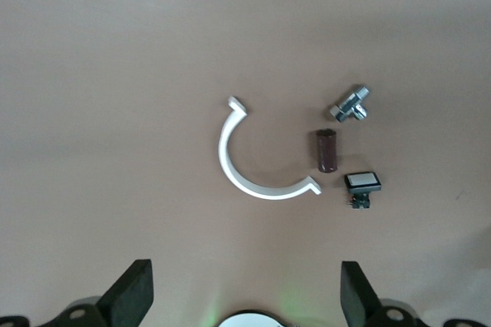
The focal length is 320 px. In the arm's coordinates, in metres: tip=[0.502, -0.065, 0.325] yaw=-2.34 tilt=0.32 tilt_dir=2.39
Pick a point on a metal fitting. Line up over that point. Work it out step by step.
Metal fitting: at (351, 106)
Spot straight below the gripper: (256, 111)
Gap right in the picture: about 0.132 m
Gap up in the picture: about 0.007 m
Picture right, in the arm's axes = (cos(yaw), sin(yaw)) = (cos(-2.34), sin(-2.34)) = (-0.696, -0.718)
Picture up, in the arm's axes = (-sin(yaw), cos(yaw)) = (0.718, -0.696)
Move = gap right * picture right + gap up * picture up = 0.132 * (-0.696, -0.718) + 0.007 * (0.718, -0.696) = (-0.087, -0.100) m
New position = tip + move = (0.502, -0.065) + (-0.087, -0.100) = (0.415, -0.165) m
Distance to move = sqrt((-0.087)^2 + (-0.100)^2) = 0.133 m
Lined up already (within 0.02 m)? 0.133 >= 0.02, so no
